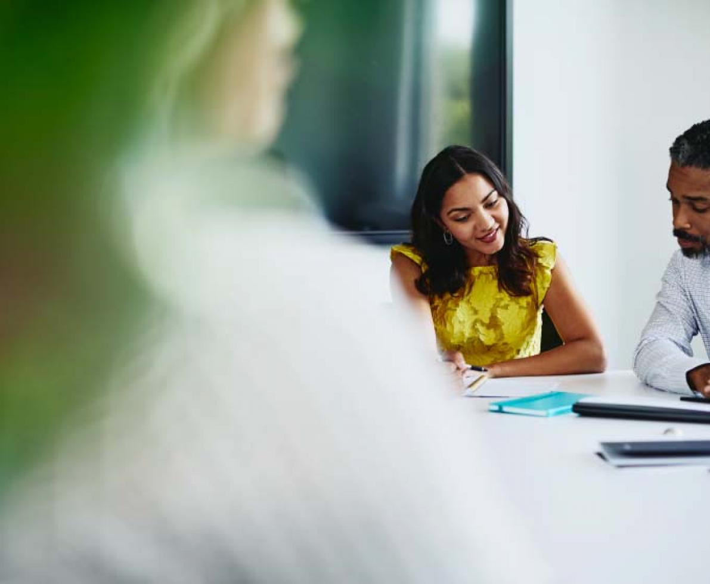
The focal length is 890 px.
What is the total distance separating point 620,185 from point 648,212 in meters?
0.14

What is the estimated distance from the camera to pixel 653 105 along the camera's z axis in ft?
9.66

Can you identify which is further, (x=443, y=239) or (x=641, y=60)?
(x=641, y=60)

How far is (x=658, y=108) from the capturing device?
2947 mm

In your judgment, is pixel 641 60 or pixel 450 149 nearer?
pixel 450 149

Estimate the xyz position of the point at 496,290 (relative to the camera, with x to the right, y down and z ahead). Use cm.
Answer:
(30, 0, 191)

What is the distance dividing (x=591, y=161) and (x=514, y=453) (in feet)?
8.65

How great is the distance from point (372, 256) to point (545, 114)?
2.74 meters

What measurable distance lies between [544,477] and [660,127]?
2.50 meters

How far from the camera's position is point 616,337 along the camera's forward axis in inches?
118

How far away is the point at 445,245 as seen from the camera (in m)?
2.00

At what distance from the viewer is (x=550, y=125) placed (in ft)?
9.30

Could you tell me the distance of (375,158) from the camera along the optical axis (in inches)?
35.1

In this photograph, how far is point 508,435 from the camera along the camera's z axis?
58 centimetres

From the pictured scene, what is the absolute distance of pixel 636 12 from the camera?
2.91m

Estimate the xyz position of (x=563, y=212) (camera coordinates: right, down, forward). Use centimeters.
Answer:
(67, -26, 288)

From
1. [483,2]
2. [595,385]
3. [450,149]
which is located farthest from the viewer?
[483,2]

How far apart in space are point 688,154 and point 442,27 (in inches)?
54.2

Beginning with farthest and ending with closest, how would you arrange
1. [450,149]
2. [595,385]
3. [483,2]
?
[483,2] > [450,149] > [595,385]

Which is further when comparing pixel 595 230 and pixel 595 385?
pixel 595 230

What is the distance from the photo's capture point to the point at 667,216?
9.81ft

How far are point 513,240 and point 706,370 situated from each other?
28.5 inches

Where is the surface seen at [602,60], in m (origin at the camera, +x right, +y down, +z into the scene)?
(0.80, -0.75, 2.89)
